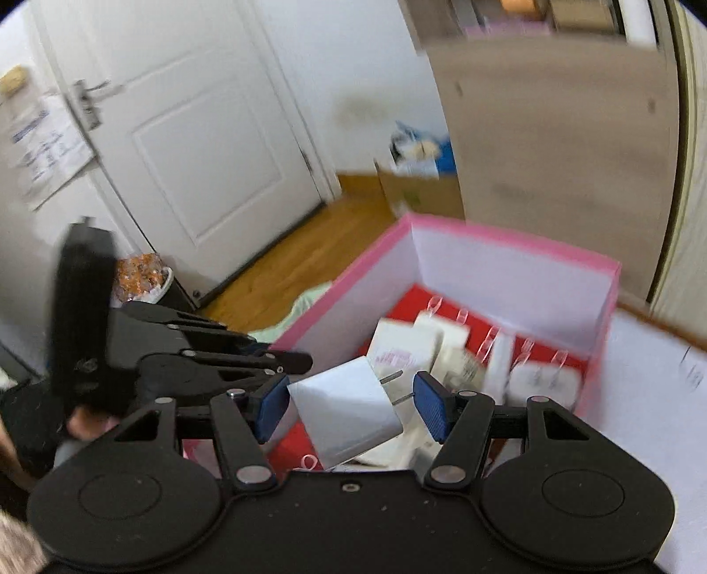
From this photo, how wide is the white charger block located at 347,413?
Width-wise, the white charger block located at 347,413 comes in at 36 mm.

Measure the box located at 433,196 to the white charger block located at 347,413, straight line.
The estimated distance from the white charger block located at 347,413 to the box located at 433,196 is 829 mm.

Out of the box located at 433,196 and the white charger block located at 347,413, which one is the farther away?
Comparing the white charger block located at 347,413 and the box located at 433,196, the more distant object is the box.

